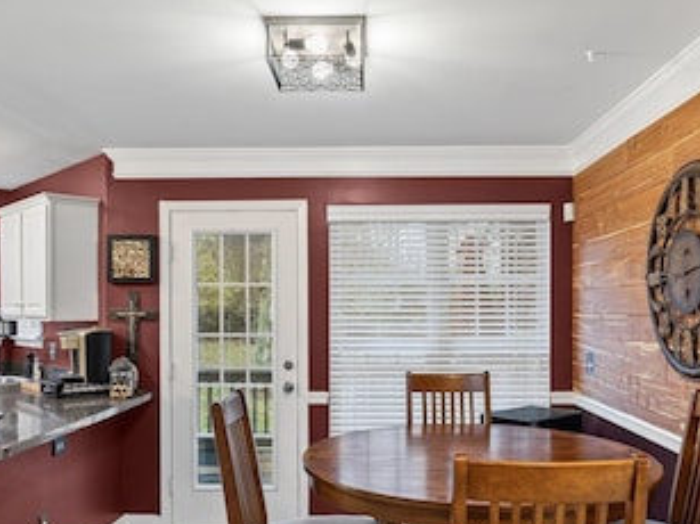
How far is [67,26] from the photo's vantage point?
250 centimetres

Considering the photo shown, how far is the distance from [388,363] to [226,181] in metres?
1.51

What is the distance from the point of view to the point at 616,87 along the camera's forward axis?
10.1 feet

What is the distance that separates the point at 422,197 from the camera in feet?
14.0

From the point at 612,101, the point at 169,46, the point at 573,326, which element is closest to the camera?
the point at 169,46

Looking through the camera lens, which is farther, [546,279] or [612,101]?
[546,279]

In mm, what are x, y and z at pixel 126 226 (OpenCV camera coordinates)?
(-1386, -207, 4327)

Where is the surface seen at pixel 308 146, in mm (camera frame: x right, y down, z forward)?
(-241, -679, 4173)

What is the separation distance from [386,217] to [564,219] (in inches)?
43.0

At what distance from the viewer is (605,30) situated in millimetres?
2504

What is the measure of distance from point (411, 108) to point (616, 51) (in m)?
1.04

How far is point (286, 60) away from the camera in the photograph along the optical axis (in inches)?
98.5

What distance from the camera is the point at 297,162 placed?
427cm

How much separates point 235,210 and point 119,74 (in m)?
1.42

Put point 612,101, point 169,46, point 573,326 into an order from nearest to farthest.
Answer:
point 169,46
point 612,101
point 573,326

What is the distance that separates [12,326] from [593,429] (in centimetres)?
428

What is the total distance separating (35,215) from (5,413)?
1.49m

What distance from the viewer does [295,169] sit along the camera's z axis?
428cm

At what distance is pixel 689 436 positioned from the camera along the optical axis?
8.05 feet

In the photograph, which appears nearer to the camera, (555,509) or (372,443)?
(555,509)

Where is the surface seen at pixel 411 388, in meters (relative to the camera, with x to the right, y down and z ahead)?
(0.31, 0.64, 3.38)

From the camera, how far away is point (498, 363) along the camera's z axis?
4.17 m

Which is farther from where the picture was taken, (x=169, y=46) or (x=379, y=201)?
(x=379, y=201)
